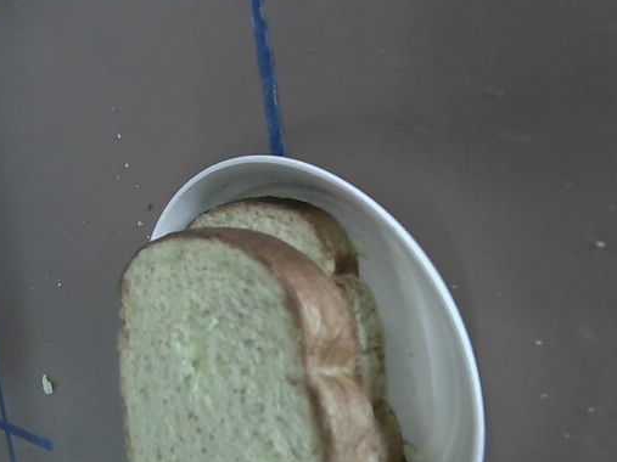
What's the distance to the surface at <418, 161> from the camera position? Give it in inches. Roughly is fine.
I'd estimate 9 in.
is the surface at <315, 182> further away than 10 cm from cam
yep
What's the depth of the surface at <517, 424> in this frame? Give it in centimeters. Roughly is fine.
23 cm, roughly.
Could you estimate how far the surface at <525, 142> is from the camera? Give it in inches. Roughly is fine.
Roughly 8 in from the viewpoint.
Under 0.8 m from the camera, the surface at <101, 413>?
yep
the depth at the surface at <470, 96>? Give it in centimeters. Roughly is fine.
Estimated at 22 cm.
